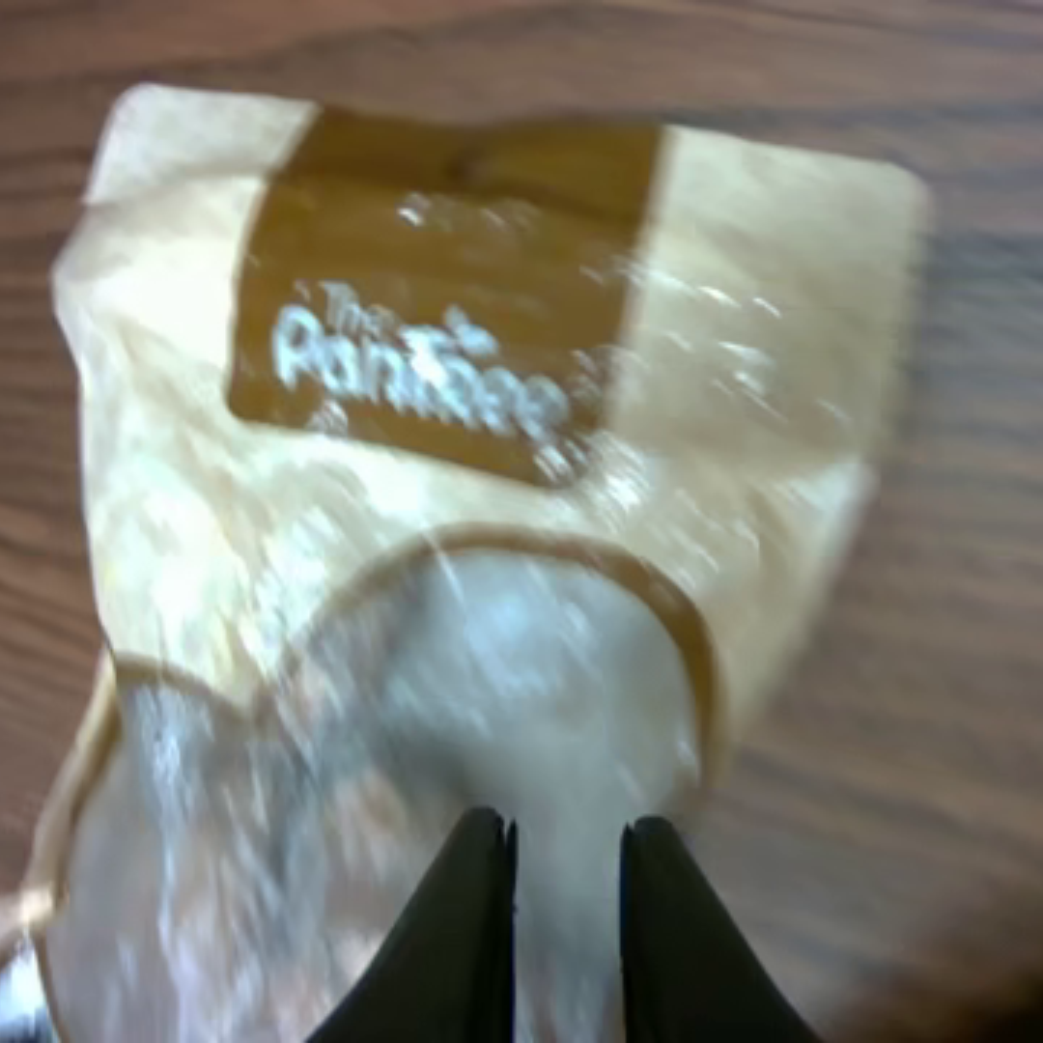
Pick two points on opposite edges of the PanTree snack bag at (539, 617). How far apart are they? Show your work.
Actual size ≈ 13.6 cm
Edges: (90, 551), (790, 654)
Apparent size = √((790 − 90)² + (654 − 551)²) = 708 px
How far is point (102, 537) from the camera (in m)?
0.182
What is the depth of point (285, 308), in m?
0.163
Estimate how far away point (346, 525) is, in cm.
16.9
